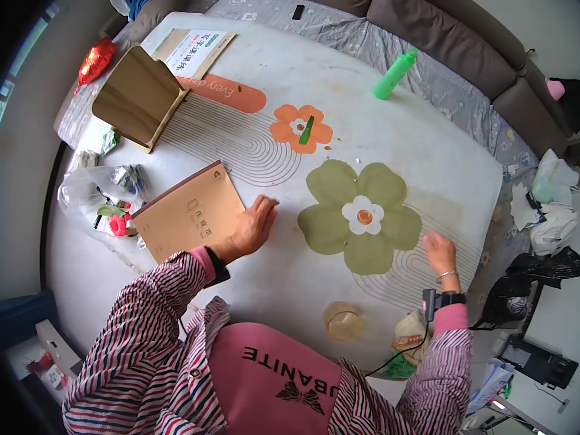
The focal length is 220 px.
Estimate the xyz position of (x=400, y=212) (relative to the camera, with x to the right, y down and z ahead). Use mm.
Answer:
(270, -13, 500)

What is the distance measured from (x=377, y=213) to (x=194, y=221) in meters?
0.428

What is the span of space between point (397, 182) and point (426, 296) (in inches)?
11.08

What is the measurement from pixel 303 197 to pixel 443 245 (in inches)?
12.78

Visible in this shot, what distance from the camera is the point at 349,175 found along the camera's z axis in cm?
49.7

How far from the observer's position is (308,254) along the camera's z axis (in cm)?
49.4

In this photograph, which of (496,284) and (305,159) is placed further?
(496,284)

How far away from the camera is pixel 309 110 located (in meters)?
0.497

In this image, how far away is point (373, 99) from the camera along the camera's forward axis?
0.495 metres

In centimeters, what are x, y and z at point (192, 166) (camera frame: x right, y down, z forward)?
(-23.9, -12.1, 49.3)

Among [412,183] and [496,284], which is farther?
[496,284]

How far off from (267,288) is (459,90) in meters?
1.356

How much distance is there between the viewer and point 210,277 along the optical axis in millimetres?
376

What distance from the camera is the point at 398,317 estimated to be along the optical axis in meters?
0.503

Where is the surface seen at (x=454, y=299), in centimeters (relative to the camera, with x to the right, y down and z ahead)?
(29.9, 15.6, 30.9)

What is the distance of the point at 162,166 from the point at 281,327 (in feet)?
1.617

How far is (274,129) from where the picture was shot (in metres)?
0.495

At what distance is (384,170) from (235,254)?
391 millimetres

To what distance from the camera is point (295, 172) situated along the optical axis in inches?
19.58

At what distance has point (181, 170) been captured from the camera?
19.43 inches
